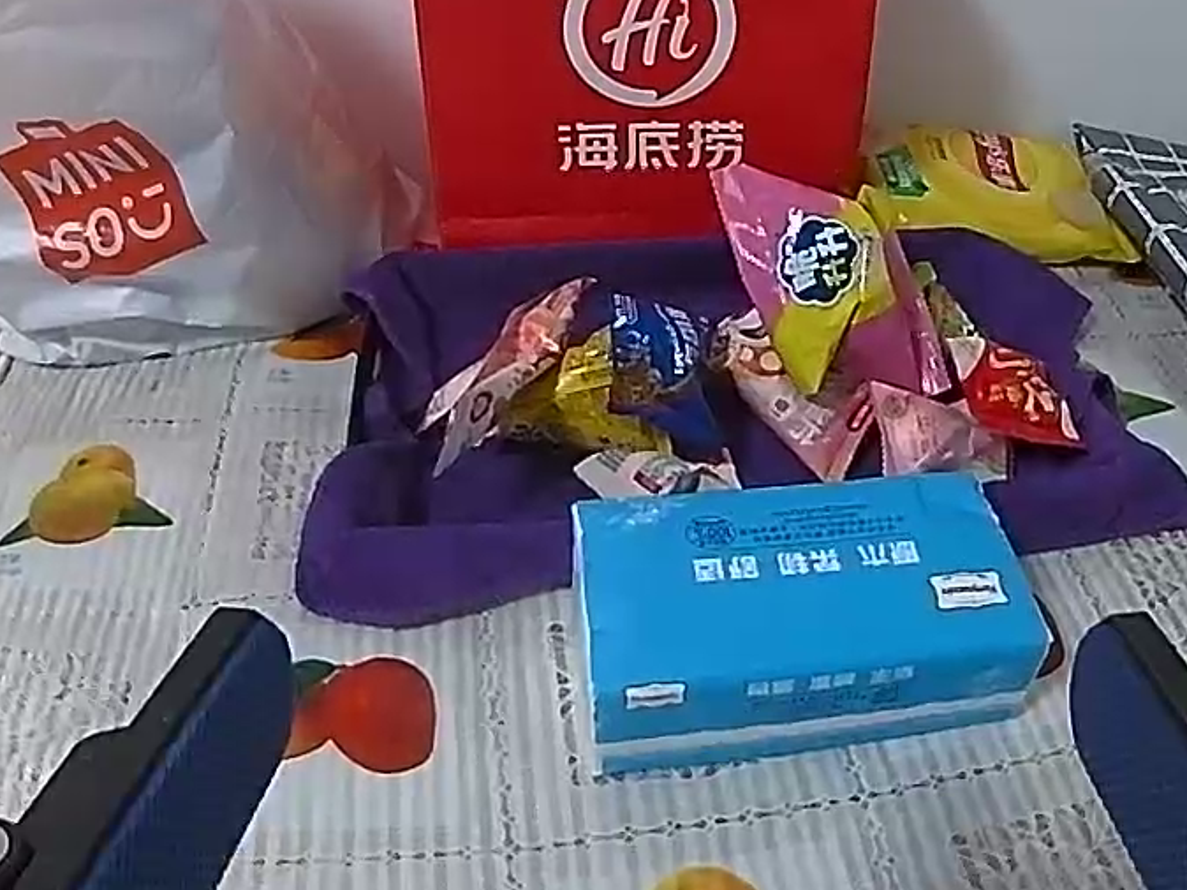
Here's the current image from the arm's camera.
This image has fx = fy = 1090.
If the blue tissue pack were pushed sideways toward the image's middle, would it go left or right?

left

If a spotlight crossed the photo starting at the left edge, would it light the blue tissue pack after or before lighting the centre?

after

